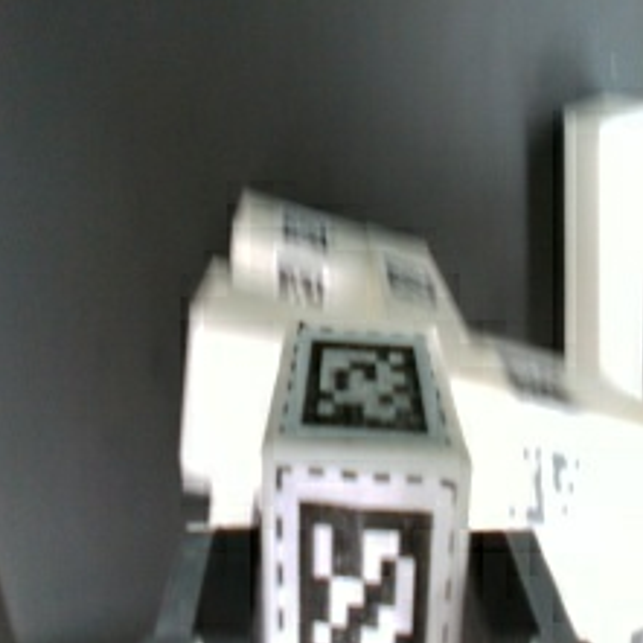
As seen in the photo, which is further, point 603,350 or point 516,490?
point 603,350

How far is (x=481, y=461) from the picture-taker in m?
0.138

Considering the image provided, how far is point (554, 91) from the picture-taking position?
0.697 feet

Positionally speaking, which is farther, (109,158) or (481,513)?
(109,158)

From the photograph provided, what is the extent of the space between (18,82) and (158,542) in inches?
5.80

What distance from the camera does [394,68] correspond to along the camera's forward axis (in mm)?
210

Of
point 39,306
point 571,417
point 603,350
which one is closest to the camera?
point 571,417

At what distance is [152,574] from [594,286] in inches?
9.51

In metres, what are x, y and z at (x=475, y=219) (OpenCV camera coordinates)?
(0.075, -0.028, 0.224)

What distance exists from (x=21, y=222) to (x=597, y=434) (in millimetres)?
247

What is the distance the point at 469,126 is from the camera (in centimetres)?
21.5

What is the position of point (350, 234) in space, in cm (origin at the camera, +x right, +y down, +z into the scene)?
(1.4, -2.3, 21.7)

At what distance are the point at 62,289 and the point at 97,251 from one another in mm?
22

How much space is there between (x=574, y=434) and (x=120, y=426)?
0.694 ft

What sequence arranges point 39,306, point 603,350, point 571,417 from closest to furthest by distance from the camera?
point 571,417 → point 603,350 → point 39,306

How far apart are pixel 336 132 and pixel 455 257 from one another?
0.069 meters

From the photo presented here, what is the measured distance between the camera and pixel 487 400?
135mm

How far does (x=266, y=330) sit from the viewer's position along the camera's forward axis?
0.425ft

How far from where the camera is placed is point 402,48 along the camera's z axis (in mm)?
208

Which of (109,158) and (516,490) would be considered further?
(109,158)

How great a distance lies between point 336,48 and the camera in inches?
8.19

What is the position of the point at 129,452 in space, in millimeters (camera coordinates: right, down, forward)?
(-103, 39, 248)

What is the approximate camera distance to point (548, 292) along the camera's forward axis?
23.1cm
